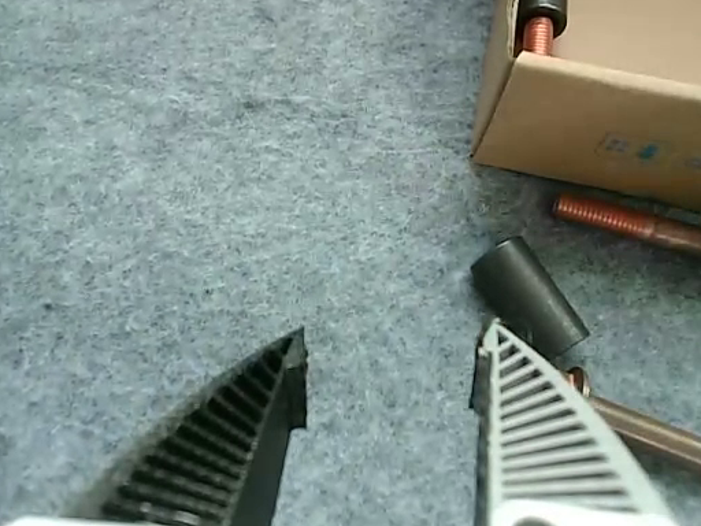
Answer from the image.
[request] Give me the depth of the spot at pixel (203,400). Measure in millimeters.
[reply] Estimated at 105 mm.
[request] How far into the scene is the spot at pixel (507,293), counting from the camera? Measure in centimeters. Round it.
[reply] Close to 18 cm.
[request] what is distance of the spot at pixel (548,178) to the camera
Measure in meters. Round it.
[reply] It's 0.20 m away.
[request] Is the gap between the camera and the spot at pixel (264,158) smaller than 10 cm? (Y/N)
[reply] N.
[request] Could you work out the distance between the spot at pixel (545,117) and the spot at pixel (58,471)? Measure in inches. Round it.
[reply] approx 6 in
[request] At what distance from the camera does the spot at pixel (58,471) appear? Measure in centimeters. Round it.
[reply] Approximately 17 cm.
